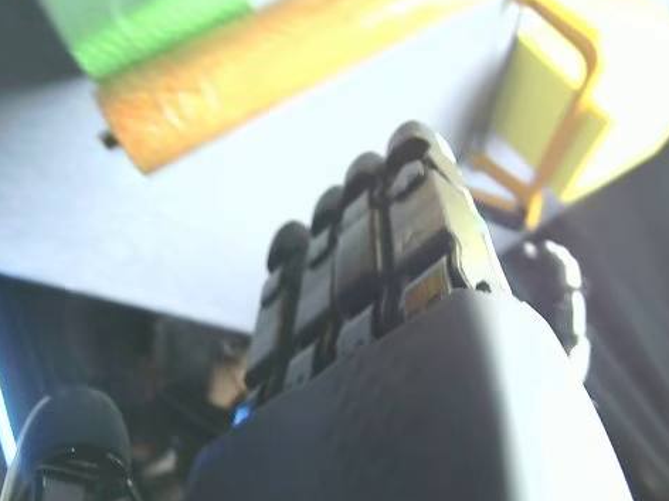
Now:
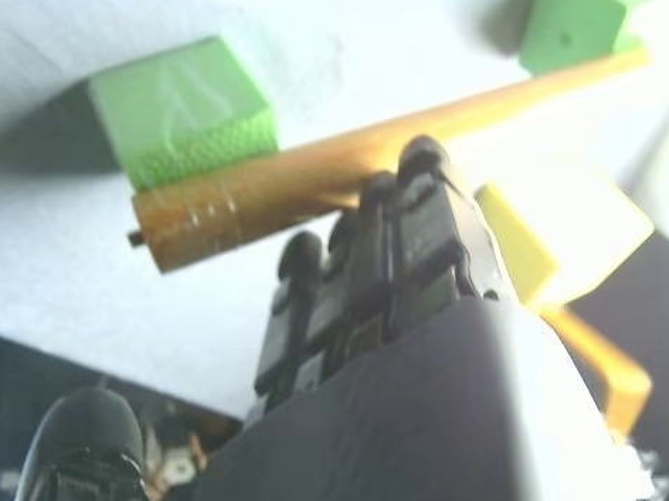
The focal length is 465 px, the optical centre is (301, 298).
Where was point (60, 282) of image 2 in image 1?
[62, 209]
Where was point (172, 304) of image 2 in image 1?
[186, 223]
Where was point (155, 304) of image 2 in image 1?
[168, 225]
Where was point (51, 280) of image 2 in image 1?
[53, 209]
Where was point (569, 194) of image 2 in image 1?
[621, 37]
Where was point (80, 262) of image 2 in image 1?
[76, 185]
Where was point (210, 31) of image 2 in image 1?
out of view
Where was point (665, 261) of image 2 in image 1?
out of view
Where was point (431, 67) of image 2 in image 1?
out of view
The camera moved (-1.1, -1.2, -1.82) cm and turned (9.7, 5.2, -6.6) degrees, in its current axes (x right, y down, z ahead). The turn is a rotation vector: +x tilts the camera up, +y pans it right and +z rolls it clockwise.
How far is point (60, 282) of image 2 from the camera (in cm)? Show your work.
In image 1: (62, 209)
Lens distortion: small
With the camera's turn undone = (62, 209) rotated by (-9.7, -5.2, 6.6) degrees = (20, 256)
Disparity in x = 20 - 60 = -40 px
Pixels from centre = 20 - 301 = -281 px
Depth = (focal length * move right - pixels from centre * move ahead) / disparity = (465 * (-1.1) - (-281) * (-1.82)) / (-40) = (-511.5 - 511.42) / (-40) = -1022.92 / (-40) = 25.6 cm
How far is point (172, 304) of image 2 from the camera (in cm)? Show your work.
In image 1: (186, 223)
Lens distortion: small
With the camera's turn undone = (186, 223) rotated by (-9.7, -5.2, 6.6) degrees = (147, 286)
Disparity in x = 147 - 172 = -25 px
Pixels from centre = 147 - 301 = -154 px
Depth = (focal length * move right - pixels from centre * move ahead) / disparity = (465 * (-1.1) - (-154) * (-1.82)) / (-25) = (-511.5 - 280.28) / (-25) = -791.78 / (-25) = 31.7 cm
